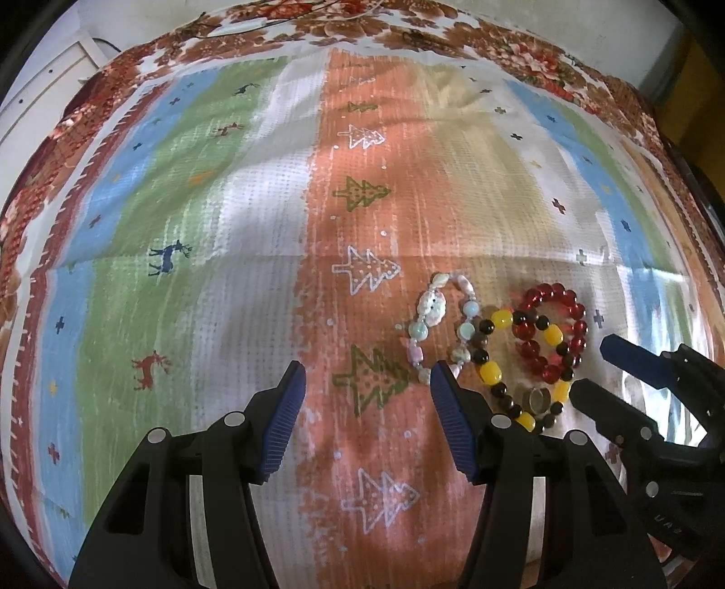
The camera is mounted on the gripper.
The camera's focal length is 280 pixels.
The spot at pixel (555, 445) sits 6.4cm from the camera.
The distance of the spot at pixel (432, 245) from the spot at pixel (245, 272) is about 12.6cm.
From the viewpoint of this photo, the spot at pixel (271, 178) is 19.6cm away.
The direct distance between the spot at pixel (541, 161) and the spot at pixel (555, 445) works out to 30.5cm.
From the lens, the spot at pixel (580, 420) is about 14.5cm away.
